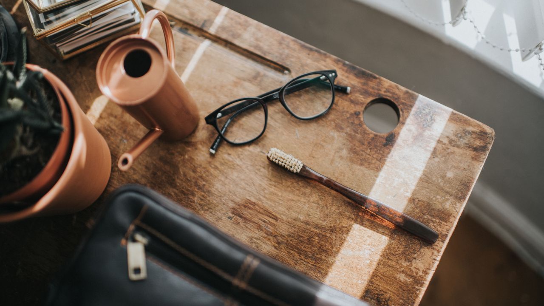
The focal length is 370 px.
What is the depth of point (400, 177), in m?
0.37
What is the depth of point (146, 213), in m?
0.29
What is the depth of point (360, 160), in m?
0.37
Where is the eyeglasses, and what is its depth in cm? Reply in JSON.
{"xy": [256, 109], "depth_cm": 39.0}
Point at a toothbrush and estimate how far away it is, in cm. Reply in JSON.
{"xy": [355, 196], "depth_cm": 35.4}
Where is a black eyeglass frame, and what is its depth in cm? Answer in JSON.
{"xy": [268, 98], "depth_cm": 38.7}
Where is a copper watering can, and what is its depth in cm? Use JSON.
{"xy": [147, 86], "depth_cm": 28.9}
